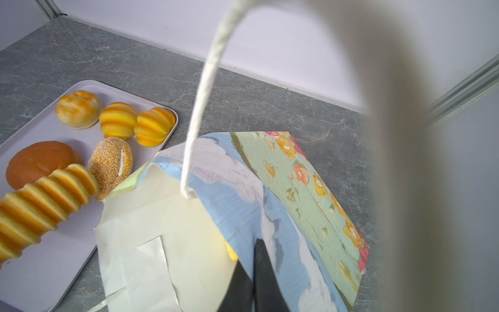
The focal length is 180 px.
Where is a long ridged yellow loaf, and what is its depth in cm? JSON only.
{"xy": [44, 205], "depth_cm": 22.5}
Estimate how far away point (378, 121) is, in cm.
50.5
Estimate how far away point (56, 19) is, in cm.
54.1
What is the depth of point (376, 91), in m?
0.493
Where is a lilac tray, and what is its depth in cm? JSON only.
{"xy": [52, 260], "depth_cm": 27.4}
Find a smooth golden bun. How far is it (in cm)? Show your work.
Position in the image: (78, 107)
Edge pixels: (72, 128), (84, 90)
Span in the image = √((84 - 72)² + (128 - 90)²) = 40 px
True span ≈ 7.9 cm
Distance = focal length · true span / span in the image = 180 · 7.9 / 40 = 35.5 cm
